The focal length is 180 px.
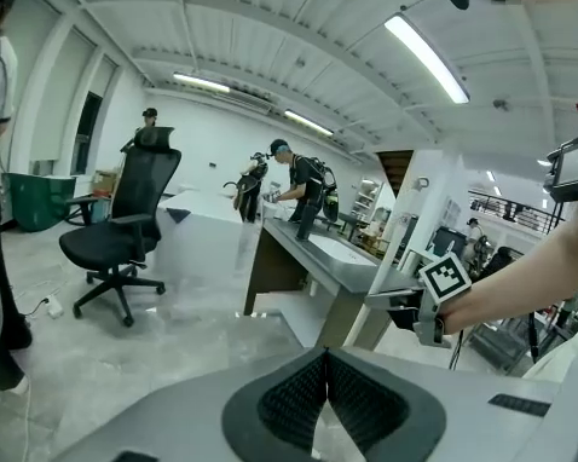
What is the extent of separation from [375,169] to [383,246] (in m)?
3.37

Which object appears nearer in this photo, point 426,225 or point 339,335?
point 339,335

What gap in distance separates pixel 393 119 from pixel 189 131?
4.46 m

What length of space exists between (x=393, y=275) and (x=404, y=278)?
59 millimetres

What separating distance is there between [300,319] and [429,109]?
3401 mm

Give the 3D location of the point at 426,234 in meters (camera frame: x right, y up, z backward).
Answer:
(2.147, 0.012, -2.400)

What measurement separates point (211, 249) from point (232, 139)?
12.663 feet

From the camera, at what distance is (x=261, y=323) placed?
1.23 meters

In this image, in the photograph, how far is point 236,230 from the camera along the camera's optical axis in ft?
5.28

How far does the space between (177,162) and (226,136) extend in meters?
3.91

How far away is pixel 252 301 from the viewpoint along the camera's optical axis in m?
1.26

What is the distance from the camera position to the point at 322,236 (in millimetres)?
1124

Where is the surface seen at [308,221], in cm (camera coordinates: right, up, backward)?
(8.3, 3.9, -76.9)

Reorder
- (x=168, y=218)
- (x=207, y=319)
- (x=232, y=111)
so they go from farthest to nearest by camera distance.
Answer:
1. (x=232, y=111)
2. (x=168, y=218)
3. (x=207, y=319)

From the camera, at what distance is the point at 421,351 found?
3.826ft

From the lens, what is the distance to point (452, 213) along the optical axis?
3626 mm

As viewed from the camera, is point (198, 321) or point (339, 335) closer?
point (339, 335)

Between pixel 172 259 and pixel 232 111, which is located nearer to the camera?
pixel 172 259

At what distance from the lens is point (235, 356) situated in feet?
2.96

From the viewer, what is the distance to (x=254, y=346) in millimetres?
1006

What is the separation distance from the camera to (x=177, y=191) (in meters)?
4.39

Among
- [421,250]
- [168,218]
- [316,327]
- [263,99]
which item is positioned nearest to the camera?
[316,327]

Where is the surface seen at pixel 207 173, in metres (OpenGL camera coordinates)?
(-2.063, 1.463, -4.547)
